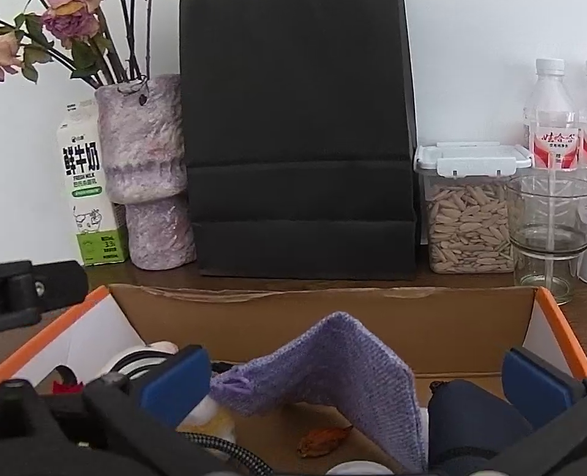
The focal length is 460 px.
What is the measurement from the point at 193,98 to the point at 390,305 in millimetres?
332

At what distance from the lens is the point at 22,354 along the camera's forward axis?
25.8 cm

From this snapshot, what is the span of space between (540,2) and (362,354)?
0.478 metres

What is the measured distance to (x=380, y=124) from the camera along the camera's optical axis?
1.402 feet

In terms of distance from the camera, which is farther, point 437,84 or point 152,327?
point 437,84

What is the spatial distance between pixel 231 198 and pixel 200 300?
196 millimetres

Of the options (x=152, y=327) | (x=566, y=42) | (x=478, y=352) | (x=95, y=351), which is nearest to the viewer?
(x=478, y=352)

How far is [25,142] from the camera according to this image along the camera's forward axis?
29.36 inches

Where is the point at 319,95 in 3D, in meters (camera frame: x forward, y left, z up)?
(0.441, -0.024, 0.142)

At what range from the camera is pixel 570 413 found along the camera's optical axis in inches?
2.62

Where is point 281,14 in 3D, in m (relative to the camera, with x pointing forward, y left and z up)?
(0.431, 0.018, 0.229)

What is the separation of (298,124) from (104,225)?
0.329 metres

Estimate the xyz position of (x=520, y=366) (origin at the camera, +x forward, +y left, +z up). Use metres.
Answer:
(0.109, -0.060, -0.035)

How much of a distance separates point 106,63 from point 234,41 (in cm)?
17.3

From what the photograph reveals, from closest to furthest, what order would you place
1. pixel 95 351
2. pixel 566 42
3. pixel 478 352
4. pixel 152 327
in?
pixel 478 352
pixel 95 351
pixel 152 327
pixel 566 42

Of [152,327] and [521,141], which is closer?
[152,327]

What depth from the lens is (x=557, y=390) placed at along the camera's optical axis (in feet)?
0.286

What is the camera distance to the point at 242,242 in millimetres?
518

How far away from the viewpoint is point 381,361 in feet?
0.564

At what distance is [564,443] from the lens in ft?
0.193

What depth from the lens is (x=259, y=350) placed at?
33.6cm

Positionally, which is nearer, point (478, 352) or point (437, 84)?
point (478, 352)

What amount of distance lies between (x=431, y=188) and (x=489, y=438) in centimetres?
30.6
